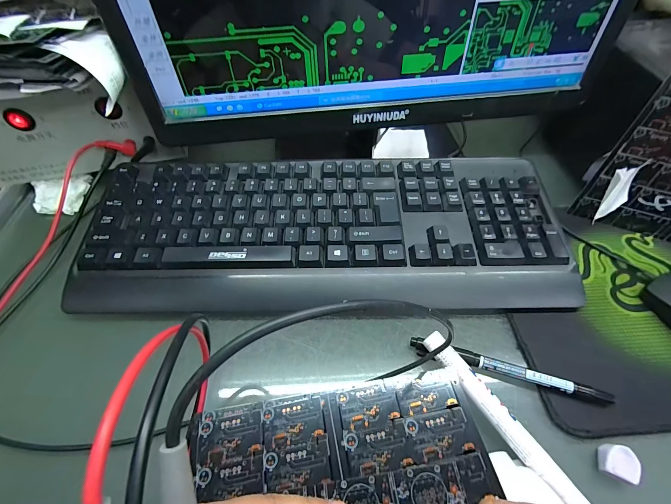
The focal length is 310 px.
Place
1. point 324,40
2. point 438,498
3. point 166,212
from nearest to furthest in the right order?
1. point 438,498
2. point 324,40
3. point 166,212

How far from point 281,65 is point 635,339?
14.84 inches

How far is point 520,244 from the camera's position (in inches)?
10.58

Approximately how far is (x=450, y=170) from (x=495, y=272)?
0.114m

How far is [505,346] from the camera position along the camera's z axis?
0.251m

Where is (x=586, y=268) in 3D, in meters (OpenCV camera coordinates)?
(0.238, 0.016, 0.292)

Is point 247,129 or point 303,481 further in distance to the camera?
point 247,129

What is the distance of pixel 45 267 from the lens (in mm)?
292

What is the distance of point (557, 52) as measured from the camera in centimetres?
29.0

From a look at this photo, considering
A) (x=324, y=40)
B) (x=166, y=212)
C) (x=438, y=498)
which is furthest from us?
(x=166, y=212)

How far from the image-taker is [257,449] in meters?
0.181

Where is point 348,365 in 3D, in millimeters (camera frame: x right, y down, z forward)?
(10, 89, 242)

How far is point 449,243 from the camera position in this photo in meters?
0.271

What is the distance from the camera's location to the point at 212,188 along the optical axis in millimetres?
303

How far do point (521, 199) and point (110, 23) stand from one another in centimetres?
37.6

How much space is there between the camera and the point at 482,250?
268mm

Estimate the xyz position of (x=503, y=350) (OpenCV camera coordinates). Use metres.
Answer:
(0.136, 0.079, 0.249)

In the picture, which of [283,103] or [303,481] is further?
[283,103]

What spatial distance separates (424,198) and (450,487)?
22.1 centimetres

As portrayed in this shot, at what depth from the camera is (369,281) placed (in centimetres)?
26.5

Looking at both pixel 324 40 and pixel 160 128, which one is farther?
pixel 160 128

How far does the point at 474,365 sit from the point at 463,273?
7.5 centimetres

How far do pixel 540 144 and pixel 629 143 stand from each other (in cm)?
14.2
